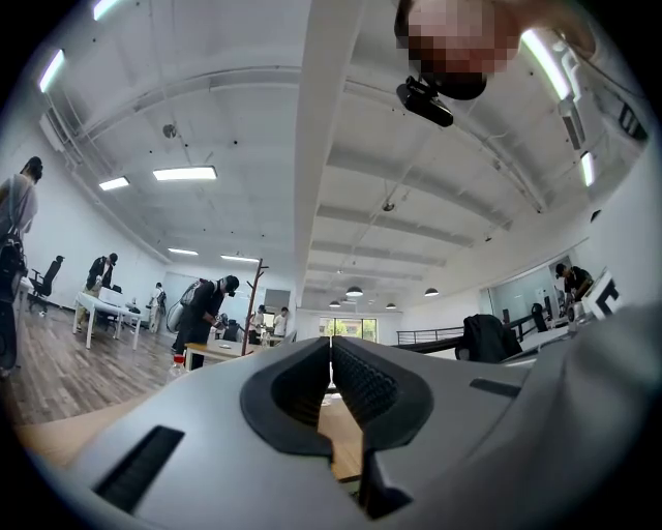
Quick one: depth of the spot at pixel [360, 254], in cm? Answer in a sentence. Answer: The distance between the lens and the spot at pixel [360, 254] is 525.3 centimeters.
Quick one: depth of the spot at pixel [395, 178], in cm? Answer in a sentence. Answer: The distance between the lens and the spot at pixel [395, 178] is 252.3 centimeters.
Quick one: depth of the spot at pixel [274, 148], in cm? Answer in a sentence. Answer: The distance between the lens and the spot at pixel [274, 148] is 223.5 centimeters.
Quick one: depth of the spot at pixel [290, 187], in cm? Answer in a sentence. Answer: The distance between the lens and the spot at pixel [290, 187] is 307.1 centimeters.
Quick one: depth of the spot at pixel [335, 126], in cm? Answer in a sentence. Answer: The distance between the lens and the spot at pixel [335, 126] is 190.5 centimeters.
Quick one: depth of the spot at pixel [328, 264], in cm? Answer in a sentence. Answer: The distance between the lens and the spot at pixel [328, 264] is 624.0 centimeters.
